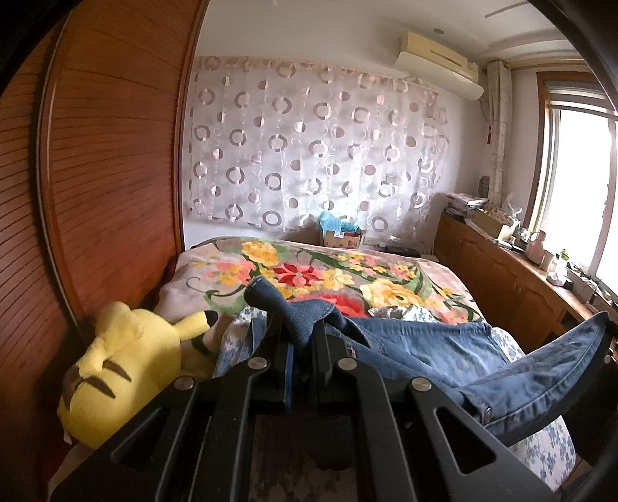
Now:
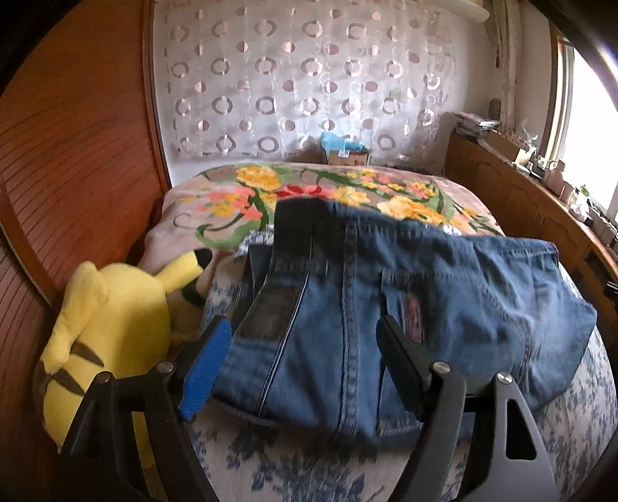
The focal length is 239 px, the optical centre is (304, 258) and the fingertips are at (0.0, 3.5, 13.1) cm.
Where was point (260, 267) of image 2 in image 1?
[259, 333]
